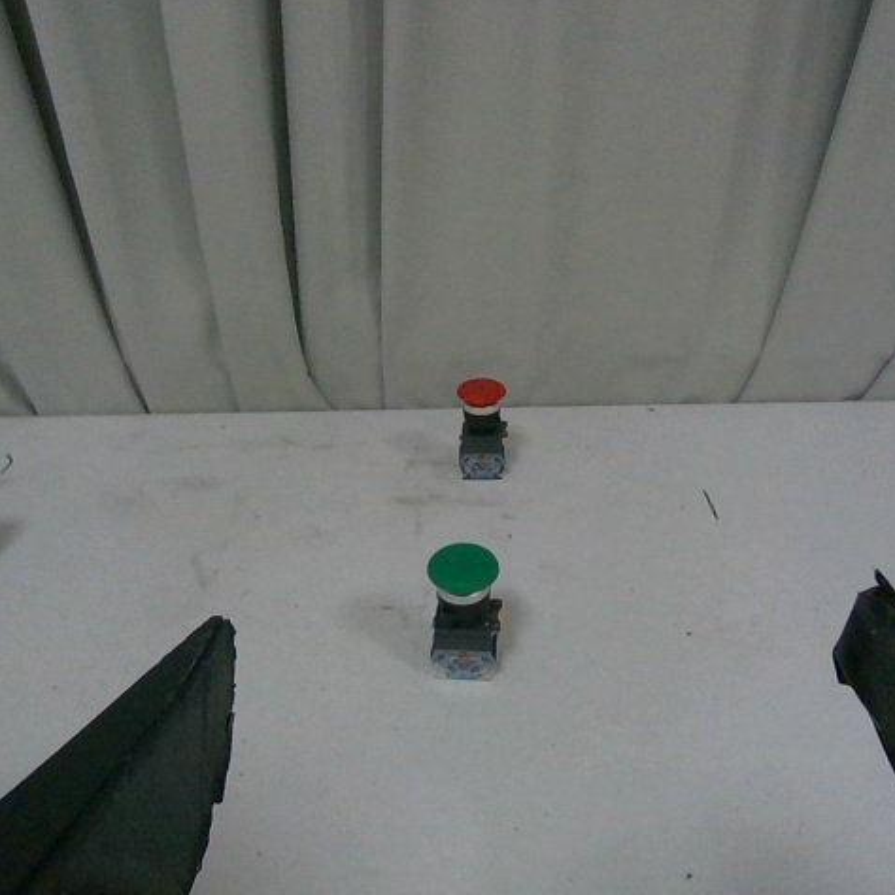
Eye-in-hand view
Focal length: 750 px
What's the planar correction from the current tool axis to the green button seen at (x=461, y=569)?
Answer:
left: 0.004 m, then down: 0.193 m
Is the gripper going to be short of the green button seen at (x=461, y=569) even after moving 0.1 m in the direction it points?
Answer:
yep
